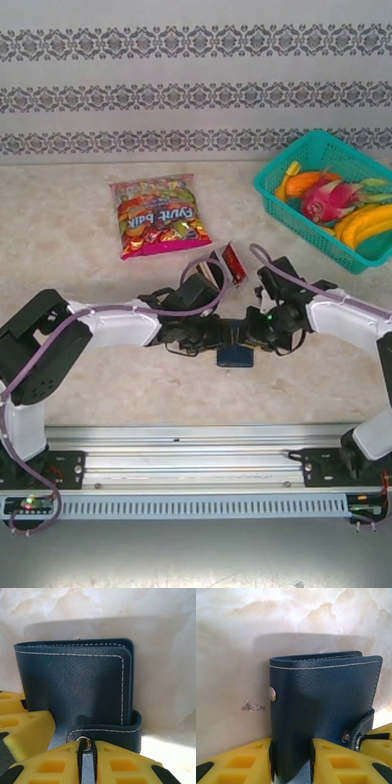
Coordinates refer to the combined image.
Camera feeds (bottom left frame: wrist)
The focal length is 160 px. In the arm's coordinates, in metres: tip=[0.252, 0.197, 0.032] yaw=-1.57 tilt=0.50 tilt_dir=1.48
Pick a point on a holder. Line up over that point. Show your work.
Holder: pixel (74, 686)
Where the gripper would land: (88, 747)
Offset right in the picture ≈ -0.012 m
Offset up in the picture ≈ 0.035 m
Picture right, in the arm's axes = (cos(yaw), sin(yaw)) = (cos(-1.57), sin(-1.57)) = (0.001, -1.000)
Picture up, in the arm's axes = (-sin(yaw), cos(yaw)) = (1.000, 0.001)
Move = offset right * picture right + offset up * picture up = -0.012 * (0.001, -1.000) + 0.035 * (1.000, 0.001) = (0.035, 0.012) m
Goal = tip + move = (0.252, 0.197) + (0.035, 0.012) = (0.287, 0.209) m
Length of the move = sqrt(0.035^2 + 0.012^2) = 0.037 m
Lined up to begin with (within 0.02 m)? 0.037 >= 0.02, so no
